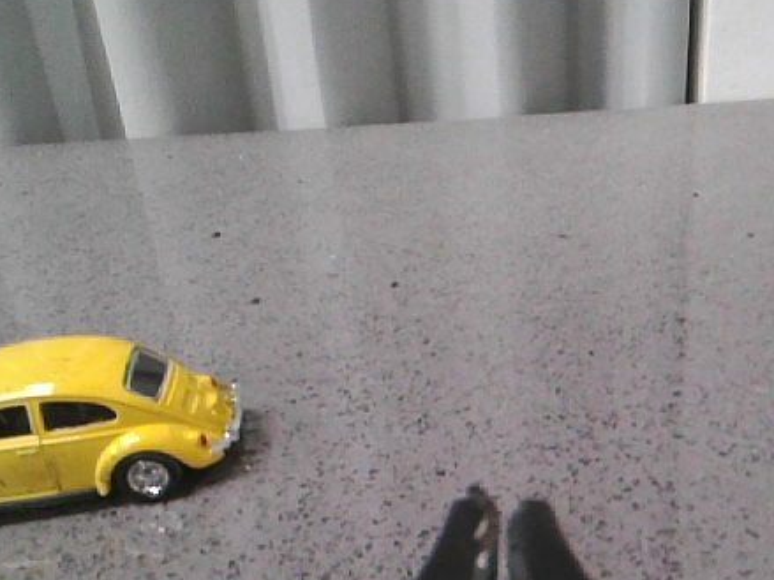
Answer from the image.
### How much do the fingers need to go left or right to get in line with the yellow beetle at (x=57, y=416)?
Left 12.2 cm.

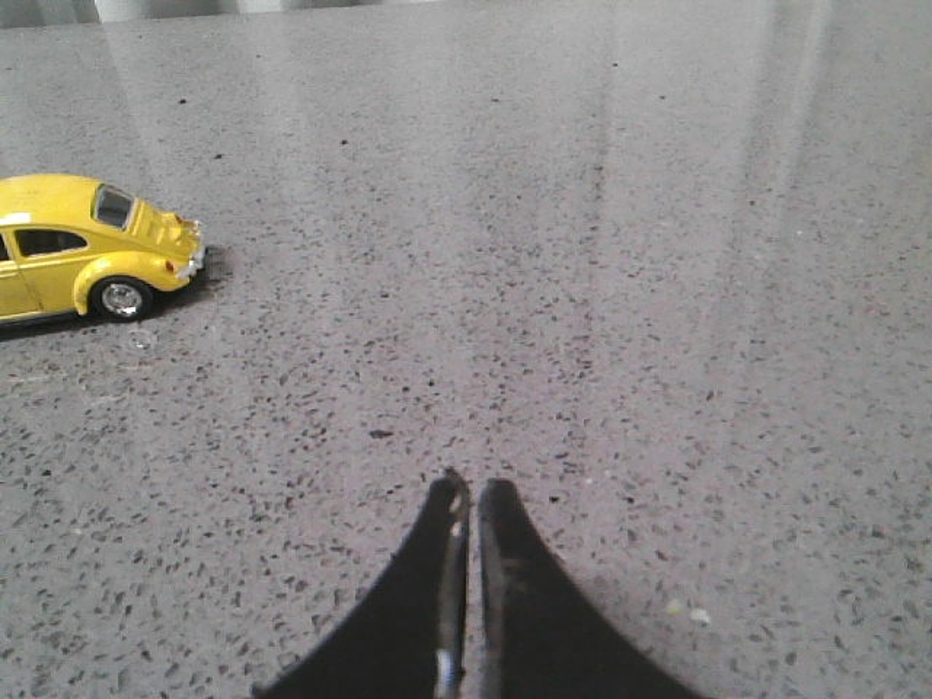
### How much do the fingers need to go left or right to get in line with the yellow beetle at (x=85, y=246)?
Left 12.0 cm.

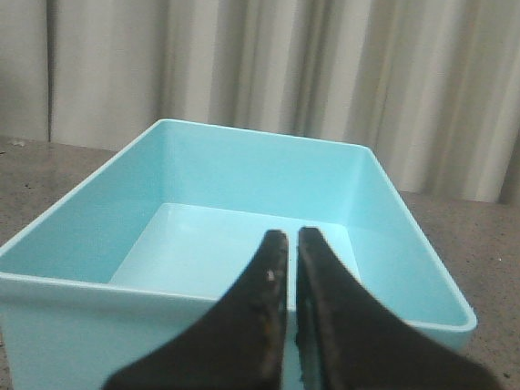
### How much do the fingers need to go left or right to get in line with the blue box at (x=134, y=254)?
Left 13.7 cm.

